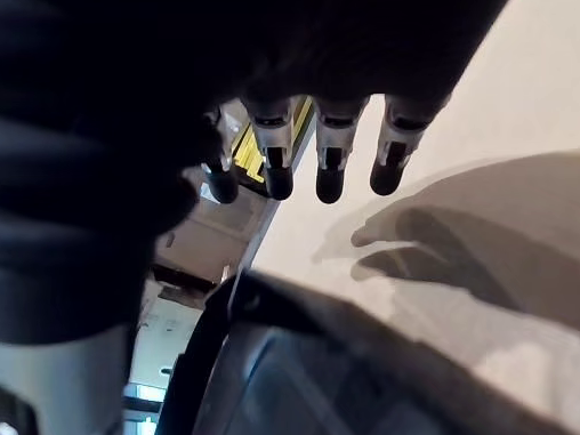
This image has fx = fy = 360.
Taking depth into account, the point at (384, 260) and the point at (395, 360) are 5 centimeters apart.
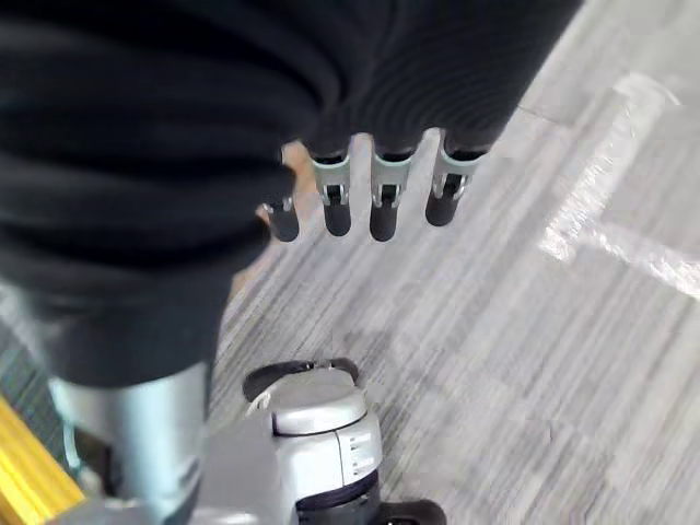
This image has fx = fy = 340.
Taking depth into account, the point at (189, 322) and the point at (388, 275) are 51 centimeters apart.
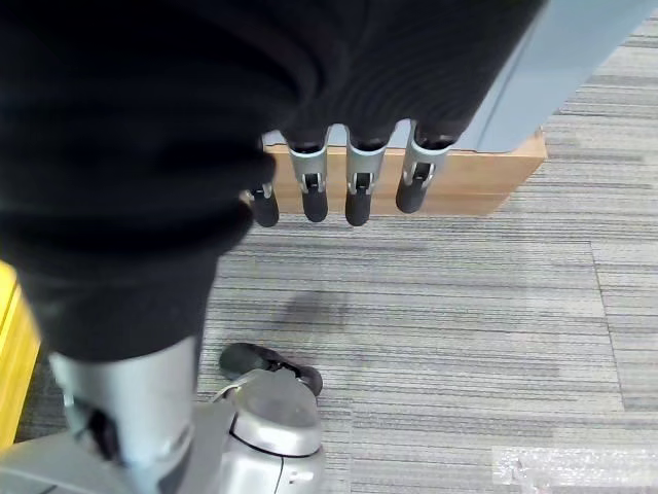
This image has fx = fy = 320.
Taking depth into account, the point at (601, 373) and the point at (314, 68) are 72 centimeters apart.
